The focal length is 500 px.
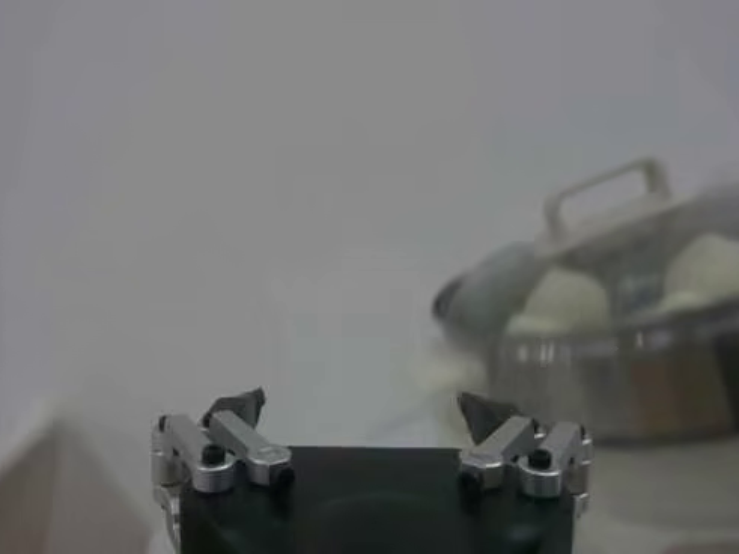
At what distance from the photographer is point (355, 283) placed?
596 mm

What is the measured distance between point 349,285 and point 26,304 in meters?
0.386

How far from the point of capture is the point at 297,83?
0.555m

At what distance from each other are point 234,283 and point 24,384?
0.288 metres

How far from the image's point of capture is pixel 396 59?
56.0 cm

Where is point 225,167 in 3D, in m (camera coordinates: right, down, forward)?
(-0.167, -0.125, 0.562)

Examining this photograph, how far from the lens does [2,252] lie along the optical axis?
0.552 m

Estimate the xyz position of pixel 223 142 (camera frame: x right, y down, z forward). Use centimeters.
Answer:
(-16.7, -15.4, 55.7)

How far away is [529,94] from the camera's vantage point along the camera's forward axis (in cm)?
57.7

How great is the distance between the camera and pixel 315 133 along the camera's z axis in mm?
565

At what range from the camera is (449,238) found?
596mm

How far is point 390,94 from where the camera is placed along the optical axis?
0.565m

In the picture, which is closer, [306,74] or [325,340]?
[306,74]

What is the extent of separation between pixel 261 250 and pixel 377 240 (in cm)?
13.8

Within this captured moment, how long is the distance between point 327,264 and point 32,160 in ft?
1.172

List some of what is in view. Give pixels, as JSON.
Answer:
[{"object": "cover", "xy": [658, 226]}, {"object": "steamer", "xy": [673, 362]}]
